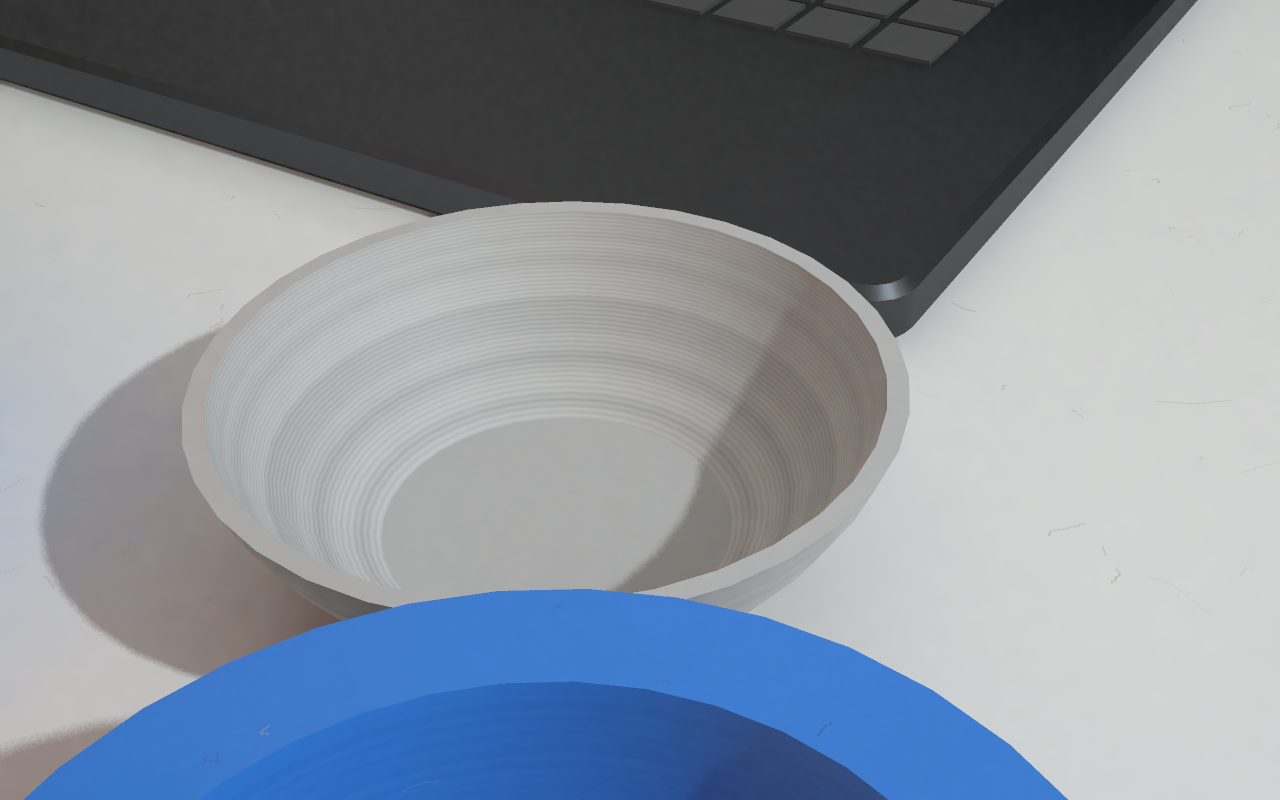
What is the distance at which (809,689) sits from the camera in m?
0.144

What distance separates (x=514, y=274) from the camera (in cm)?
25.6

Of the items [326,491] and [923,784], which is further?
[326,491]

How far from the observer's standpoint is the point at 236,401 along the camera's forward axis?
0.222 m

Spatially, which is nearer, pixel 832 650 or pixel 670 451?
pixel 832 650

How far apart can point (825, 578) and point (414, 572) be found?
5.9 centimetres

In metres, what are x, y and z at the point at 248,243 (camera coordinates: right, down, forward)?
(-0.076, -0.030, 0.309)

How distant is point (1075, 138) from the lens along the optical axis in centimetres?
33.5

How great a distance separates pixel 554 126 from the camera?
32.2 centimetres

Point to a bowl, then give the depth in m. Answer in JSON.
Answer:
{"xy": [546, 410], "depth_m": 0.254}

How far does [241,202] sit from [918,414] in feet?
0.483

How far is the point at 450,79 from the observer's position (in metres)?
0.341

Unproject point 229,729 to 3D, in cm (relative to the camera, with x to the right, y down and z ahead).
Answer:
(-3.6, 2.9, 14.1)

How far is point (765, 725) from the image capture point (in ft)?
0.462

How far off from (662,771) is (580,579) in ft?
0.241

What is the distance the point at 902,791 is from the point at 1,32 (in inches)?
12.20

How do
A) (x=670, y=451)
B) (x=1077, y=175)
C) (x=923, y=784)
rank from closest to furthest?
(x=923, y=784) < (x=670, y=451) < (x=1077, y=175)

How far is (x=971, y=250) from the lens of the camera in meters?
0.294
